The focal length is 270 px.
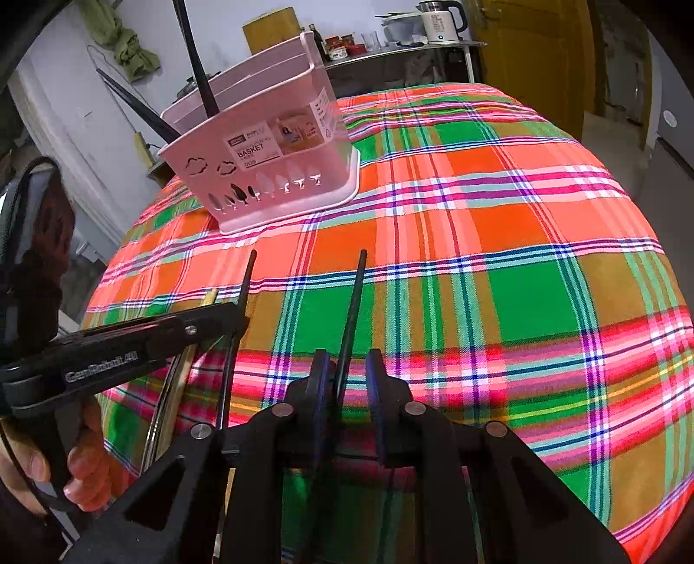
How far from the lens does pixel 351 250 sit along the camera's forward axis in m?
0.172

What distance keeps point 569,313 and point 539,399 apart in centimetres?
4.6

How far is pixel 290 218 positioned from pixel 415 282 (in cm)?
12.4

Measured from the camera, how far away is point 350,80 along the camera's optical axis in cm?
113.4

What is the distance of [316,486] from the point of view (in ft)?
0.317

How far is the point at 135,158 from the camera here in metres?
0.972

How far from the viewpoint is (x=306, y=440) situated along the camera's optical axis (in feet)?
0.223

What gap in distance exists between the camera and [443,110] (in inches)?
9.48

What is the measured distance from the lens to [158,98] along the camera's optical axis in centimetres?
105.2

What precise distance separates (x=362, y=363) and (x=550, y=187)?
181 millimetres

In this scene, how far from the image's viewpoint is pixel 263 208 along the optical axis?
0.222m

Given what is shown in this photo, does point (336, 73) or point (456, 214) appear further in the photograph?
point (336, 73)

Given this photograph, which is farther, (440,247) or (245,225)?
(245,225)

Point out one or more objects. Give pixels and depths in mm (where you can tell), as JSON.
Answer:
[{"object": "pink utensil basket", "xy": [269, 173], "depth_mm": 190}, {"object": "table", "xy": [585, 282]}, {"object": "kettle", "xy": [438, 21]}]

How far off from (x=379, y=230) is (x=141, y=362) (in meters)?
0.155

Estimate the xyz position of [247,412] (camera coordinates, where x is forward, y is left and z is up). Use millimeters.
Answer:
(131, 55, -68)

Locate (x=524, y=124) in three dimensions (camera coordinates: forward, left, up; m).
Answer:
(0.191, -0.188, 0.174)

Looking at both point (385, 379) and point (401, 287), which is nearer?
point (385, 379)
